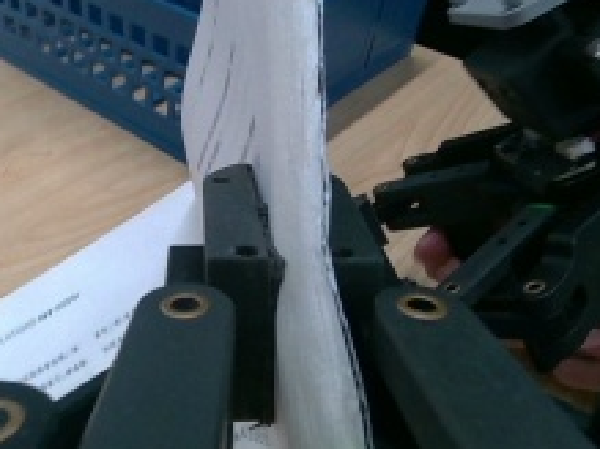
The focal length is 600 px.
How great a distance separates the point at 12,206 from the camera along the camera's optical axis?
29.2 centimetres

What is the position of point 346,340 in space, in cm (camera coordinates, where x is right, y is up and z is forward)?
(0.6, -1.5, 7.8)

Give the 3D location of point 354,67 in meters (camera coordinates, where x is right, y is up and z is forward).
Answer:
(0.037, 0.110, 0.423)

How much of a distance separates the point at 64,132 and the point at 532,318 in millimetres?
286

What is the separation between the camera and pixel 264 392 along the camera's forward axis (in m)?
0.088

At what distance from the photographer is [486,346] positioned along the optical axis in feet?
0.233

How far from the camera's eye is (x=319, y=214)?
0.271 feet

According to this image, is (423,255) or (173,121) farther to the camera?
(173,121)

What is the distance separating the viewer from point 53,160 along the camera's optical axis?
32.7cm

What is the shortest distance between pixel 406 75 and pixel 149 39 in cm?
22.8

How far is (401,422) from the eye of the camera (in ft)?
0.252

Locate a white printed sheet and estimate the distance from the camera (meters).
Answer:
(6, 360), 0.225 meters

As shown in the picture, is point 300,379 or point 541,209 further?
point 541,209

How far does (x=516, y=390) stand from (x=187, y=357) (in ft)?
0.114

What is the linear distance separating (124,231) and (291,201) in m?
0.216

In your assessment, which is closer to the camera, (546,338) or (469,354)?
(469,354)

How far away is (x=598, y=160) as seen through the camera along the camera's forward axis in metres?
0.195

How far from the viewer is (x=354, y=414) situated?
75 millimetres
